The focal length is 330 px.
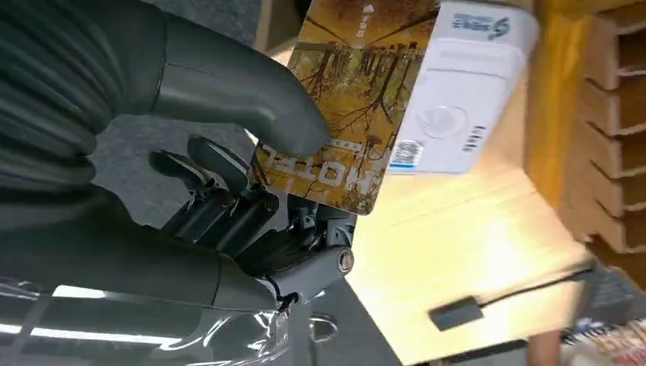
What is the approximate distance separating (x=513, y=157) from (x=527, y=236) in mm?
139

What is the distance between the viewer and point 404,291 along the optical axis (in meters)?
0.457

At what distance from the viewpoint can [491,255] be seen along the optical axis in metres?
0.413

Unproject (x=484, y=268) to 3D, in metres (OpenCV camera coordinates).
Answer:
(0.211, 0.109, 0.431)

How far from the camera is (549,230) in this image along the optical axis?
0.388 metres

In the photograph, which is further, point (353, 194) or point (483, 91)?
point (483, 91)

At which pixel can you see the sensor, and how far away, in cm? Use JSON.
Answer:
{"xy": [458, 83], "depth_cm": 22.4}

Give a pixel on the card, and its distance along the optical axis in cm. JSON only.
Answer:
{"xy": [343, 107], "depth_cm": 12.6}

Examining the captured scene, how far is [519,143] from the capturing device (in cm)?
29.7

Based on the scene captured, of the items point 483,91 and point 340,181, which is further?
point 483,91

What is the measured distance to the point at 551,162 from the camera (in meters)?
0.265

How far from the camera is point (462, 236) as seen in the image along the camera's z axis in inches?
15.12

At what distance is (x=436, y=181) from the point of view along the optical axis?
0.324m

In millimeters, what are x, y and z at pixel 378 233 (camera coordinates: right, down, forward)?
(62, 54, 369)

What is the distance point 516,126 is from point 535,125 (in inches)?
0.55

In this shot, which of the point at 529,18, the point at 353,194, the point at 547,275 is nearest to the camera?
the point at 353,194

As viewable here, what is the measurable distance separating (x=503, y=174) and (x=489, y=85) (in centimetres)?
13.0

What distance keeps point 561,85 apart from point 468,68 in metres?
0.069

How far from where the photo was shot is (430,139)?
0.835 ft
